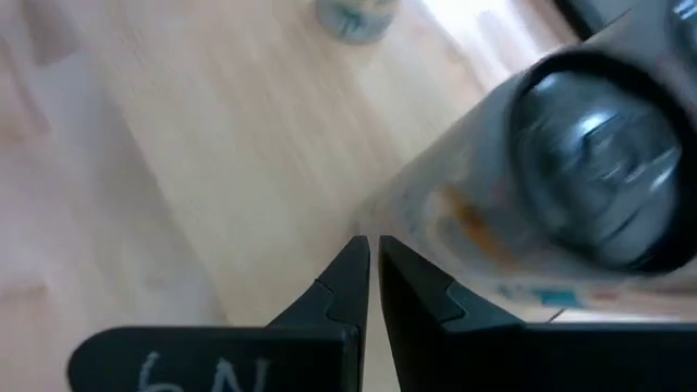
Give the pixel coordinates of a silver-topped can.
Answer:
(576,186)

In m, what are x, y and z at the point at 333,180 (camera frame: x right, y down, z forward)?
(-0.008, -0.008, 0.227)

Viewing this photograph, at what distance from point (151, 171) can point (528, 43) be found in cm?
34.5

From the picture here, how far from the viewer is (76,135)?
24.5 cm

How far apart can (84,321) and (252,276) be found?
11.6 centimetres

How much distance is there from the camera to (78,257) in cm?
22.9

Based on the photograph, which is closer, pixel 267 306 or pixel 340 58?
pixel 267 306

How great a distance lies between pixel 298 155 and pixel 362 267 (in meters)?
0.15

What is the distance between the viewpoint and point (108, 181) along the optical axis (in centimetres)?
24.2

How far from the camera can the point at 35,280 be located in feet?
0.73

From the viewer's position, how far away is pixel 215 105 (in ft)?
0.73

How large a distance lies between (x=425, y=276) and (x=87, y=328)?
24.0 centimetres

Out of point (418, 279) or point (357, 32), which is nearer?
point (418, 279)

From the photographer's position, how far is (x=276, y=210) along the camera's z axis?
0.22 metres

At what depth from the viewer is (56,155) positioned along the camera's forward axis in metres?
0.24

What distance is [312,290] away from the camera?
71 millimetres

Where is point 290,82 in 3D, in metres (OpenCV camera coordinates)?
(-0.038, -0.074, 0.236)

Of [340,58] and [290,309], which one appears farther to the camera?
[340,58]
